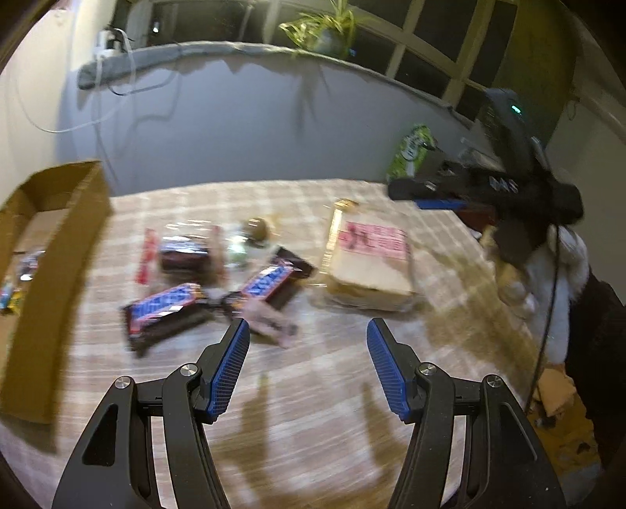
What distance is point x=195, y=166 from the camera at? No need to be exact.
628 millimetres
What's the depth of point x=276, y=163 in this frame? No need to be exact.
733 millimetres
Can you tell how far point x=252, y=189 is from the camera? No need to be exact.
295 millimetres
From the camera's point of view, is point x=211, y=216 or point x=369, y=203 farther away?
Point x=369, y=203
Estimate the distance between the camera and point x=164, y=90. No need to be exact.
417 millimetres
What is the distance between point x=211, y=216 and point x=195, y=166, measured point to point? No need to be exact.
507 millimetres
point x=396, y=191 further than 410 millimetres from cam
True or false?
False
Judging from the image, how far is point x=369, y=203 from point x=276, y=163? No need to be exact.
497 millimetres
